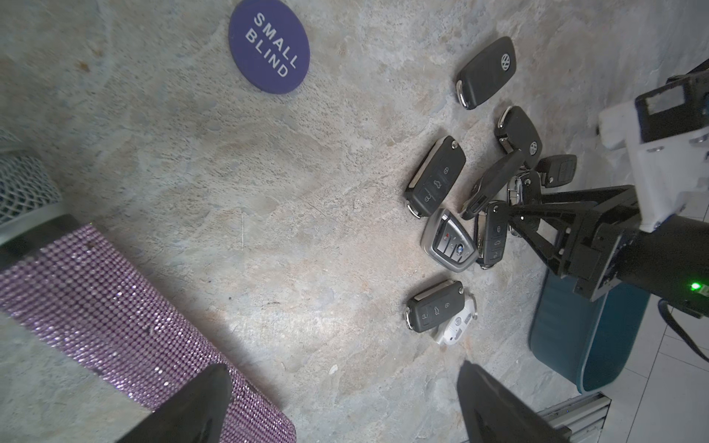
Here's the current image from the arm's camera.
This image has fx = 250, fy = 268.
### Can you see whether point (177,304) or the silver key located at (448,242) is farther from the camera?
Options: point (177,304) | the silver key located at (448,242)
the silver key located at (448,242)

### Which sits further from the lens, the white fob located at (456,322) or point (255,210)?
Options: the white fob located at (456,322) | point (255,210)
the white fob located at (456,322)

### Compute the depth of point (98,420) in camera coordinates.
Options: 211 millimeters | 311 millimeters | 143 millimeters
143 millimeters

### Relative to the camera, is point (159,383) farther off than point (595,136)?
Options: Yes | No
No

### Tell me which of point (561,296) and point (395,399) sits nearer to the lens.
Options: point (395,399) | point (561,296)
point (395,399)

